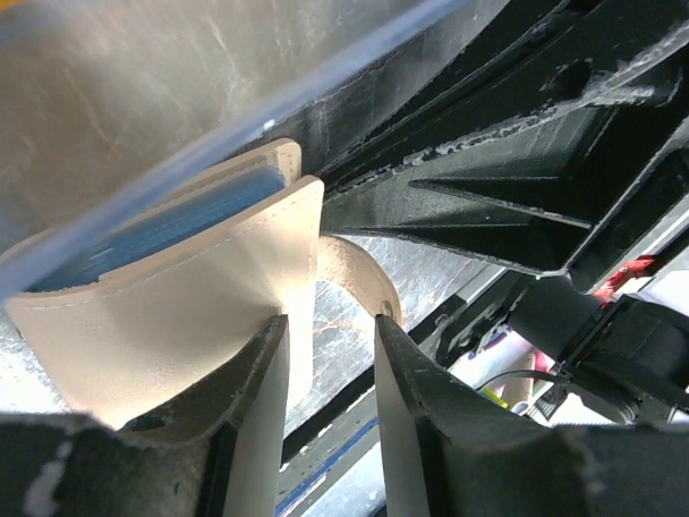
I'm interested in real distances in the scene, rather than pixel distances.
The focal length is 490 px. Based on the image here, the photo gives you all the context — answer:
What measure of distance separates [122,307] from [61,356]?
0.018 meters

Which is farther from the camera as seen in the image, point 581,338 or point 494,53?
point 581,338

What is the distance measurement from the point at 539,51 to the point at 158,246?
0.095 metres

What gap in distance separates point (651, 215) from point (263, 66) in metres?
0.097

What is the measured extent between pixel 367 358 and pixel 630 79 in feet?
0.697

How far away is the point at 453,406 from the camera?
80 millimetres

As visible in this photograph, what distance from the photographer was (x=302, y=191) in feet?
0.407

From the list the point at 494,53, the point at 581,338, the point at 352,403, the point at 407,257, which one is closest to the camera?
the point at 494,53

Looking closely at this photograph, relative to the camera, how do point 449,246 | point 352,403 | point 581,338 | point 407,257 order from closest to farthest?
1. point 449,246
2. point 407,257
3. point 352,403
4. point 581,338

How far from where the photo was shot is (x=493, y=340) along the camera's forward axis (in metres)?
0.453

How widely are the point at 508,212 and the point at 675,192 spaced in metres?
0.044

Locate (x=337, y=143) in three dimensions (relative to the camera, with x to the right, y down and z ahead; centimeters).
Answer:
(-0.2, -3.5, 15.0)

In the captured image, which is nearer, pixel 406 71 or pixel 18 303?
pixel 18 303

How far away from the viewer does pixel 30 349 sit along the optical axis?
0.344 feet

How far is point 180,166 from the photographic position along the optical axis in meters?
0.114

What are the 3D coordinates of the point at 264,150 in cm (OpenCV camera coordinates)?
(-2.1, -2.8, 12.7)

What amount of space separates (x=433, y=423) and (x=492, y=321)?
34.9 centimetres

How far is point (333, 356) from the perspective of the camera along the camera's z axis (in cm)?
24.6

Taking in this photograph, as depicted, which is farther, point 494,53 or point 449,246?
point 449,246

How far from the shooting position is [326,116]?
0.456 feet

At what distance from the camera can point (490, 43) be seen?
4.68 inches

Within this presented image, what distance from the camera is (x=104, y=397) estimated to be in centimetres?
12.0

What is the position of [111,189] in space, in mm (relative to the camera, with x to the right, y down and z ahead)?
(-50, -15, 105)
